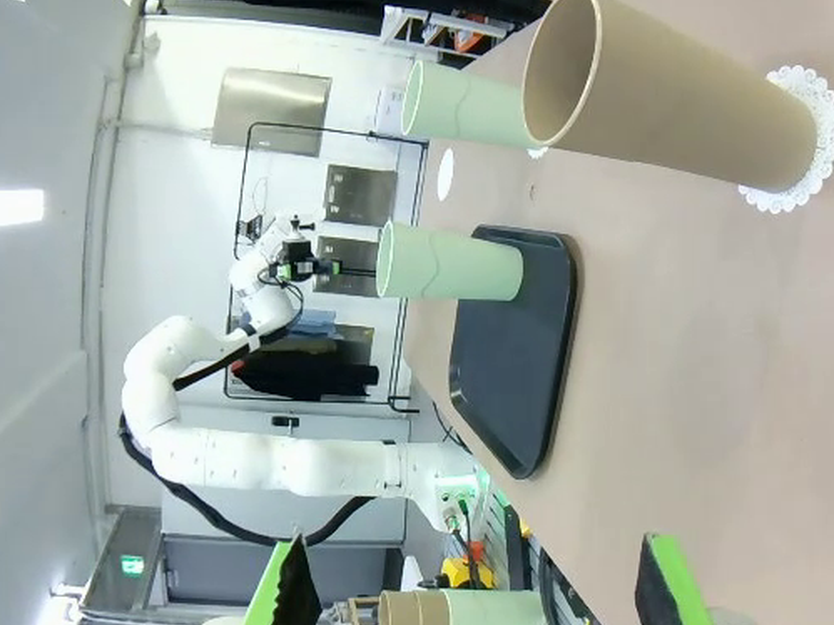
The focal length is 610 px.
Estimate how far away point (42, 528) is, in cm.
304.6
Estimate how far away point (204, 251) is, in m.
4.267
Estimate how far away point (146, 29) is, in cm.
371.3
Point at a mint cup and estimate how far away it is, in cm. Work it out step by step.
Pixel: (423, 263)
Endpoints: (378, 258), (522, 263)
Span in pixels = sqrt((522 - 378)^2 + (263 - 258)^2) = 144 px
Real span: about 16.6 cm
Depth = focal length * real span / span in pixels = 610 * 16.6 / 144 = 70.3 cm
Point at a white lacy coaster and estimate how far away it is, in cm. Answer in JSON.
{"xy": [796, 79], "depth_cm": 30.2}
